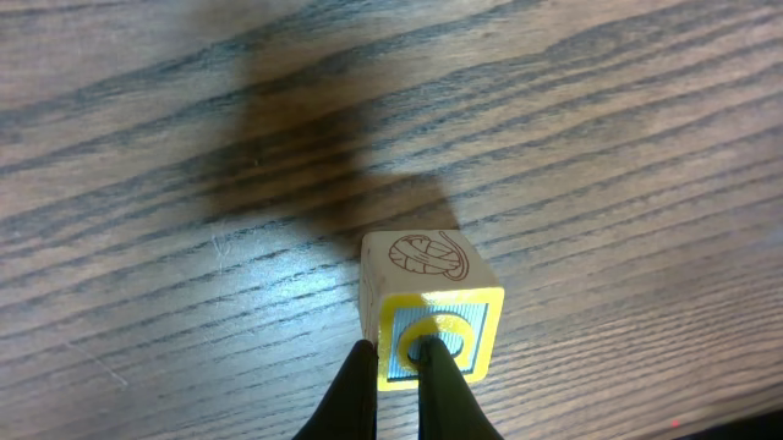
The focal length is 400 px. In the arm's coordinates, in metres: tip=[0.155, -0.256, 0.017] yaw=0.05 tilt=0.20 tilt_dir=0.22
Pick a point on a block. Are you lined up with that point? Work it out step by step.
Block: at (431, 291)
Where the gripper would land: (388, 361)
Offset right in the picture ≈ 0.010 m
Offset up in the picture ≈ 0.020 m
Picture right, in the arm's axes = (cos(yaw), sin(yaw)) = (cos(0.05), sin(0.05)) = (0.999, 0.050)
Picture up, in the arm's axes = (-sin(yaw), cos(yaw)) = (-0.050, 0.999)
Move = offset right × picture right + offset up × picture up = 0.010 × (0.999, 0.050) + 0.020 × (-0.050, 0.999) = (0.009, 0.020) m
Target = tip + move = (0.155, -0.256) + (0.009, 0.020) = (0.164, -0.236) m
Distance to move = √(0.009² + 0.020²) = 0.022 m
Lined up (within 0.02 m)? 0.022 ≥ 0.02, so no
